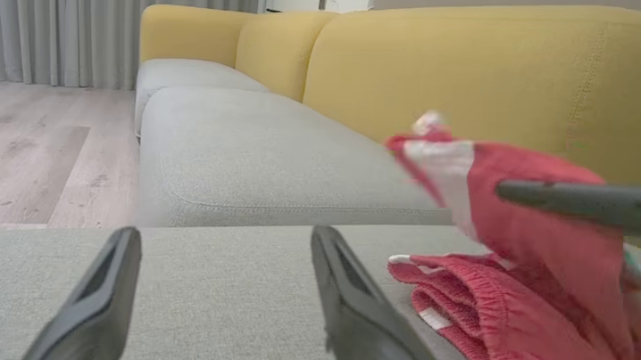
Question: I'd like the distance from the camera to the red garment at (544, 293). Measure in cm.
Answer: 30.7

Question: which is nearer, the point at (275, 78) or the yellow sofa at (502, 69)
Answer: yellow sofa at (502, 69)

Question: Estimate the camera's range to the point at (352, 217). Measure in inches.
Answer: 27.4

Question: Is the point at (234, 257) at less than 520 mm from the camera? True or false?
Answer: True.

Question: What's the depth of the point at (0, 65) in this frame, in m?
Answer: 2.979

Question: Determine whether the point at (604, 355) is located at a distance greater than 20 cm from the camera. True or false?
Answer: True.

